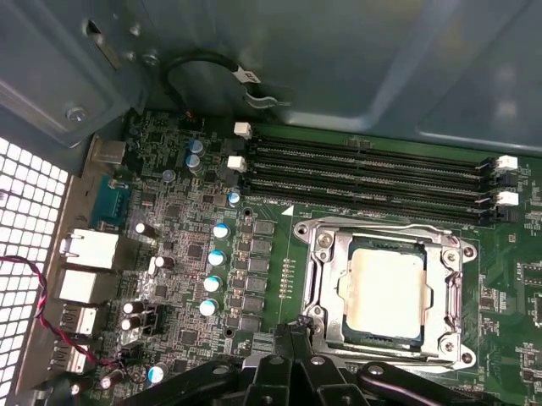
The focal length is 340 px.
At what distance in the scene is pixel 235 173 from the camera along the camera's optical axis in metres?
0.186

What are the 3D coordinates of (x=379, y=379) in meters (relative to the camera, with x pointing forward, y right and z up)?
(0.103, 0.034, -0.053)

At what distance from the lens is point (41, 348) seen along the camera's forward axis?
0.155m

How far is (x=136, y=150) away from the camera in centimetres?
20.4

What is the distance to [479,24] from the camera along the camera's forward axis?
0.382 feet

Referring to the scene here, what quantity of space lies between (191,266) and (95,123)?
0.088m

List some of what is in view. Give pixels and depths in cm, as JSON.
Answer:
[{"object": "square metal-framed socket", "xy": [384, 292], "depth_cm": 17.7}]

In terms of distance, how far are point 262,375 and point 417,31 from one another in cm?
13.2

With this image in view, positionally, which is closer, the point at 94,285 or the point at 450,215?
the point at 94,285

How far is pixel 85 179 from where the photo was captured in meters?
0.173

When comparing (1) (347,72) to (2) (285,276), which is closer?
(1) (347,72)

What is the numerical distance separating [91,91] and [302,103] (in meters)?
0.107

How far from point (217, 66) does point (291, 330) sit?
127mm

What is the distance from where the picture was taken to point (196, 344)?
7.09 inches

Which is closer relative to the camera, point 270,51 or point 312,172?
point 270,51

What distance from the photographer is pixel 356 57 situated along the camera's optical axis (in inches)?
5.73

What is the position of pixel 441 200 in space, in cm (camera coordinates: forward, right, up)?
(19.4, 10.0, 0.4)

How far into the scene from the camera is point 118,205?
0.191m
